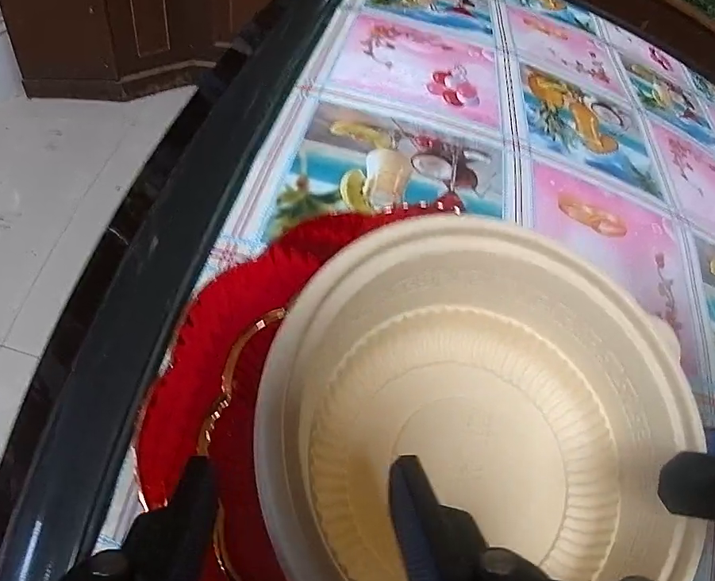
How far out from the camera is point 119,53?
125.0cm

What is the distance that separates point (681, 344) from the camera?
256mm

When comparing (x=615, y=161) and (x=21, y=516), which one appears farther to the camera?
(x=615, y=161)

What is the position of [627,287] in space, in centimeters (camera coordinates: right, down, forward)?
(16.8, -0.5, 27.0)

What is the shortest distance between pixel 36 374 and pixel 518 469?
0.680 ft

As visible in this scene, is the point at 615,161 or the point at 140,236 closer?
the point at 140,236

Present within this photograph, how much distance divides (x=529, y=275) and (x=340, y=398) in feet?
0.255

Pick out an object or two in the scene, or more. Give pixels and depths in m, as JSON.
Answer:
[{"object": "cream ribbed plate", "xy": [481, 409], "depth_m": 0.162}, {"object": "table", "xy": [584, 217], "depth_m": 0.293}]

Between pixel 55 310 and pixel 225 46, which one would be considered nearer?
pixel 55 310

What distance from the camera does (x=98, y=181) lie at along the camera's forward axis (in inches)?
46.64

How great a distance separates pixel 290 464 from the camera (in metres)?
0.108

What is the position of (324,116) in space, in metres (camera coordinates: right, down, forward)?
(-0.019, -0.112, 0.298)

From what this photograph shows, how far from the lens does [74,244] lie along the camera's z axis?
1.063 meters

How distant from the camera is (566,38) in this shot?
1.526 feet

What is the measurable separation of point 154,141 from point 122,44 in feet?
1.143

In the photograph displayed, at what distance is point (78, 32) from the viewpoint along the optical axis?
115.4 centimetres

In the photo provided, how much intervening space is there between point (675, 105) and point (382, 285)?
522 millimetres

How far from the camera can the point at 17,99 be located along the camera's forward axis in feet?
4.422
